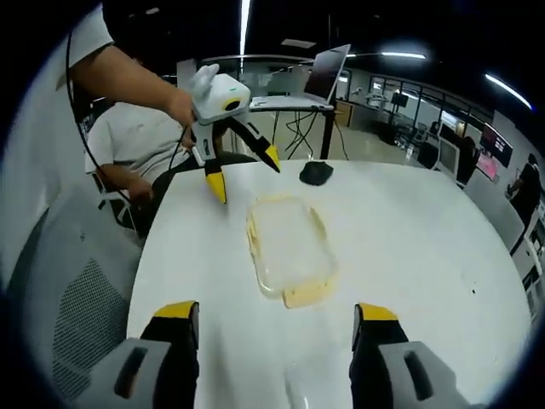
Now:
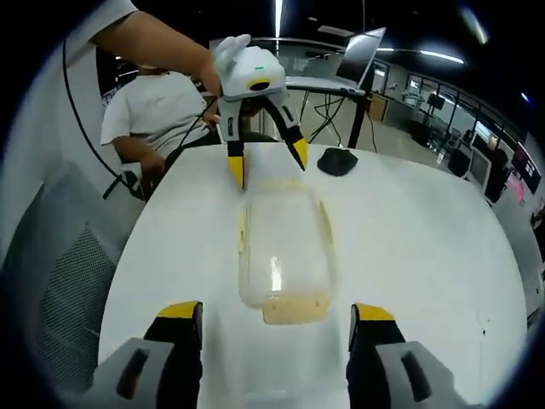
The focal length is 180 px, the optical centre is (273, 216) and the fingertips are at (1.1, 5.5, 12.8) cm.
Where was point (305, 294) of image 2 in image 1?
[313, 280]
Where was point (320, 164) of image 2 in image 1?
[302, 177]
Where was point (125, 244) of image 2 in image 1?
[138, 266]
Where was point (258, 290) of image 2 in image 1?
[275, 283]
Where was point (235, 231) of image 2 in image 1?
[243, 239]
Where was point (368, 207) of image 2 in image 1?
[349, 207]
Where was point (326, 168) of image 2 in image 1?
[307, 179]
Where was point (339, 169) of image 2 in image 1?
[319, 179]
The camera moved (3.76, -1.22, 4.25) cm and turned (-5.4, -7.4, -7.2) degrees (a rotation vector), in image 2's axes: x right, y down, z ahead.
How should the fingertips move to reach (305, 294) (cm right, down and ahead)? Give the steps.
In image 1: (313, 280)
Lens distortion: small
With the camera's turn undone = (313, 280) rotated by (5.4, 7.4, 7.2) degrees = (329, 269)
Disparity in y = 269 - 294 = -25 px
Pixels from centre = 269 - 216 = 53 px
Depth = (focal length * move down - pixels from centre * move ahead) / disparity = (180 * (-1.22) - 53 * 4.25) / (-25) = (-219.6 - 225.25) / (-25) = -444.85 / (-25) = 17.8 cm
Right of the camera ~ 3.4 cm
Down from the camera ~ 8.3 cm
From the fingertips = (right, down, depth) - fingertips = (3.4, 8.3, 17.8) - (1.1, 5.5, 12.8) = (2.3, 2.8, 5.0) cm
Would closing now pinch that exact spot? no
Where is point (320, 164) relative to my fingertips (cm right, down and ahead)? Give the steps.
In image 1: (302, 177)
Lens distortion: too large to triangulate
Depth by eye ~ 32.6 cm
Right of the camera ~ 9.0 cm
Down from the camera ~ -10.0 cm
From the fingertips = (right, down, depth) - fingertips = (9.0, -10.0, 32.6) - (1.1, 5.5, 12.8) = (7.9, -15.5, 19.8) cm
Would closing now pinch that exact spot? no
